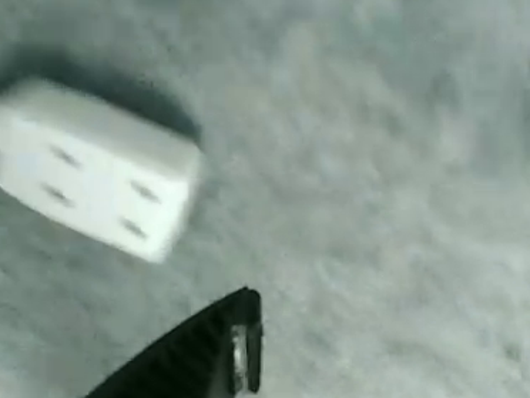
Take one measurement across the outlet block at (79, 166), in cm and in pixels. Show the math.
Physical size ≈ 3.6 cm
Opposite edges: (55, 222), (107, 103)
Apparent size = √((107 - 55)² + (222 - 103)²) = 130 px
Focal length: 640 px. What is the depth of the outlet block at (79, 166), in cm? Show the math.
Depth = focal length × physical size / apparent size = 640 × 3.6 / 130 = 17.7 cm
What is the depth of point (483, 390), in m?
0.22
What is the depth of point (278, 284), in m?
0.20
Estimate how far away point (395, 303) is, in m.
0.20
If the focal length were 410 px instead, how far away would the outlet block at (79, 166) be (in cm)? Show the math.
Depth = focal length × physical size / apparent size = 410 × 3.6 / 130 = 11.4 cm
